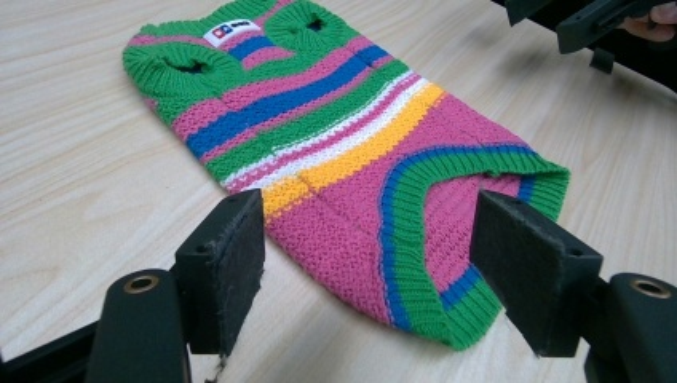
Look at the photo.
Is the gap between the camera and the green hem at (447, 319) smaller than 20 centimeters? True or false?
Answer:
true
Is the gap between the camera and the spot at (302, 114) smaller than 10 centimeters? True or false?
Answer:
false
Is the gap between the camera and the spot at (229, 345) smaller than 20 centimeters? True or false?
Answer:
true
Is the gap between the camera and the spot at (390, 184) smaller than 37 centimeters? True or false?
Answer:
true
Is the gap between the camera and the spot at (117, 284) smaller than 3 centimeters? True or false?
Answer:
false
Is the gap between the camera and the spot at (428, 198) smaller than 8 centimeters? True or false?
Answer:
false
